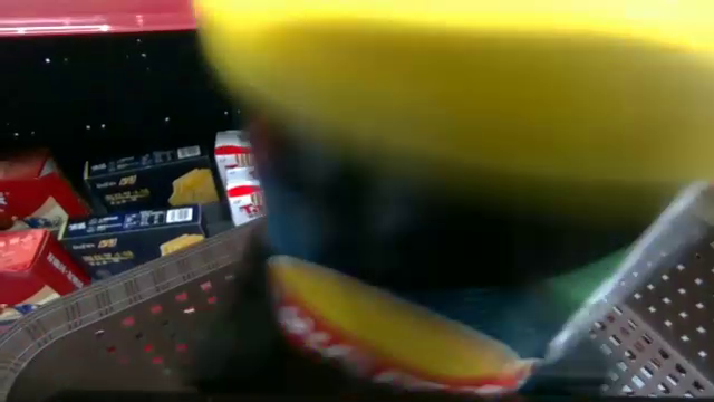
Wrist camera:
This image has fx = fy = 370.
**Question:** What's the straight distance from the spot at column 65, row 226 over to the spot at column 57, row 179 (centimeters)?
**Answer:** About 8.3 cm.

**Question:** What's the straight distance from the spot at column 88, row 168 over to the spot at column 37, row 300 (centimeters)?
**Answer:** About 17.8 cm.

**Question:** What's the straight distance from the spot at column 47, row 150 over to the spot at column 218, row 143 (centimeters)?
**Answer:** About 22.8 cm.

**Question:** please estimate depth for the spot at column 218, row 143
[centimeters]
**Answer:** About 50.8 cm.

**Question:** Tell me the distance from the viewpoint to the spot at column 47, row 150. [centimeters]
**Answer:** About 49.0 cm.

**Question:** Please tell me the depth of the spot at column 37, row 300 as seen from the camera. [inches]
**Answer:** About 16.9 in.

